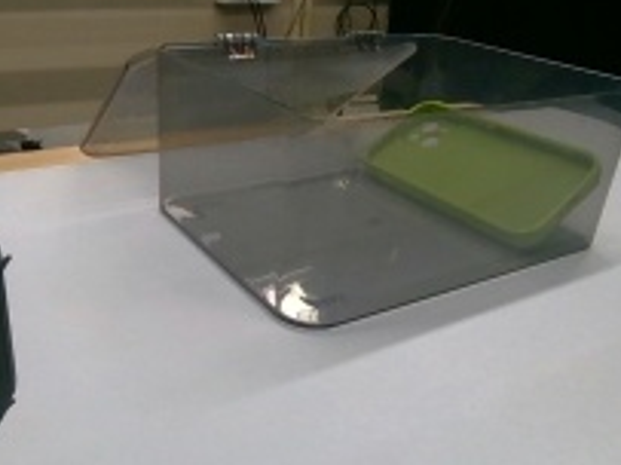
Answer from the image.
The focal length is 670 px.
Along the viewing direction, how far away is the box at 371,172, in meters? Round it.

0.28 m

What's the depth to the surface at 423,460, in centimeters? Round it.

24 cm

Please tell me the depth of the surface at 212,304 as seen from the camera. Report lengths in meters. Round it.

0.31 m

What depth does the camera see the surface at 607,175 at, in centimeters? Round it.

39 cm

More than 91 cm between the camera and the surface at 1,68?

yes

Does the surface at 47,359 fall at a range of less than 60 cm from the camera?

yes

